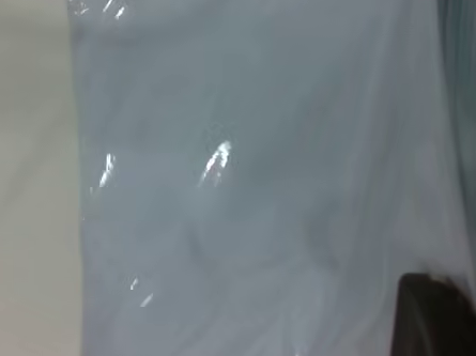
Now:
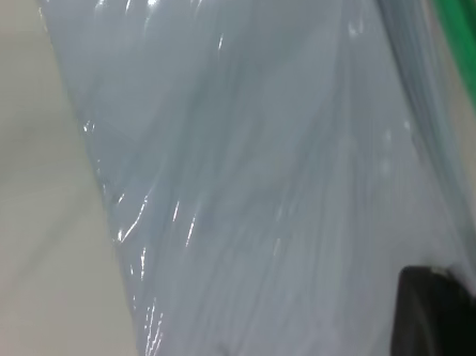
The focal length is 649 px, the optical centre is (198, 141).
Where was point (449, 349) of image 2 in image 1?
on the gripper
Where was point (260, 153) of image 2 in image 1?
[216, 126]
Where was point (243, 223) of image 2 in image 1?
[198, 204]
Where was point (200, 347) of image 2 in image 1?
[153, 341]
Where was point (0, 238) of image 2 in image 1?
out of view
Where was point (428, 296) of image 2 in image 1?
on the gripper
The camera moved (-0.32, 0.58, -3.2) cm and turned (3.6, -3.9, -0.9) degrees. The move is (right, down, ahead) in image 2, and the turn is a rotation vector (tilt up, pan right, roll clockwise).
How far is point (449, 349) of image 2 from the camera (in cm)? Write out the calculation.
Same point in image 1: it moves with the camera, so can't triangulate
Estimated depth ≈ 9.3 cm
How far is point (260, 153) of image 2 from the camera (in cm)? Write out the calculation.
Same point in image 1: (216, 126)
Lens distortion: small
Without the rotation = (216, 126) rotated by (-3.6, 3.9, 0.9) degrees = (260, 167)
Parallax in y = 167 - 153 = 14 px
Pixels from centre = 167 - 141 = 26 px
Depth = (focal length * move down - pixels from centre * move ahead) / parallax = (649 * 0.58 - 26 * (-3.2)) / 14 = (376.42 - (-83.2)) / 14 = 459.62 / 14 = 32.8 cm
